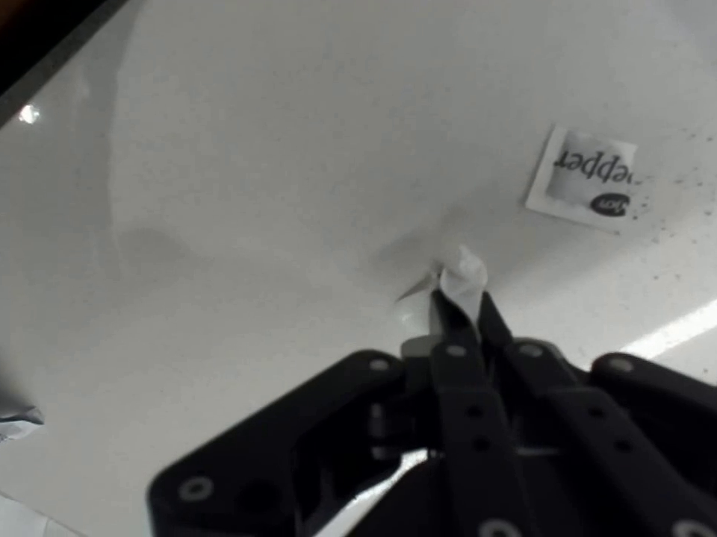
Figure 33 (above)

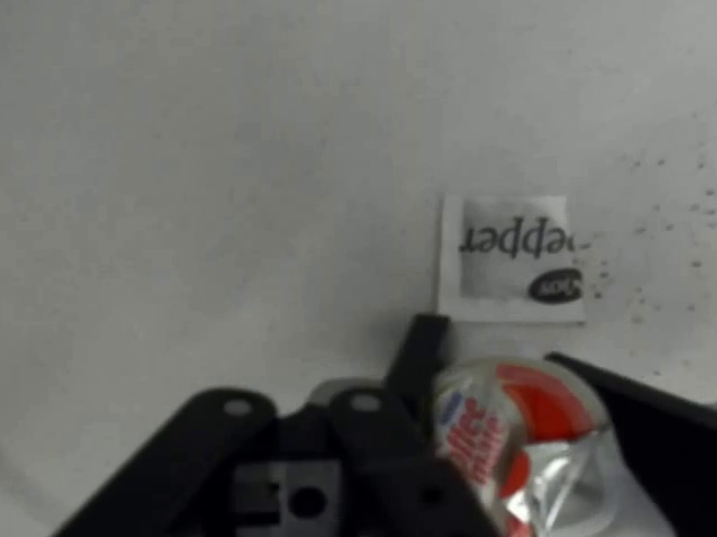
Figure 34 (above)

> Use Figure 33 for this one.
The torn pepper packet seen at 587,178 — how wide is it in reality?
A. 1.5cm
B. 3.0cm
B
